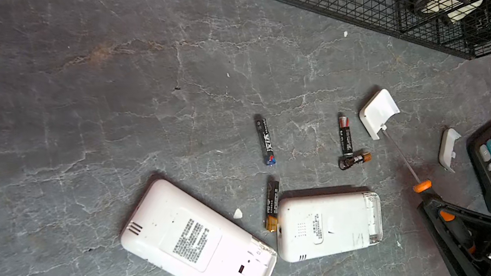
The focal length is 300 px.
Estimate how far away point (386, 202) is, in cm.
35.7
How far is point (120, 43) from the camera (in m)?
0.240
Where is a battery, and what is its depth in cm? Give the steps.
Pixel: (346, 141)
Endpoints: (342, 115), (348, 155)
Span in the image = sqrt((348 - 342)^2 + (155 - 115)^2) = 40 px
Actual span: about 4.2 cm
Distance = focal length * actual span / span in the image = 300 * 4.2 / 40 = 31.5 cm
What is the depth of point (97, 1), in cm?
23.6
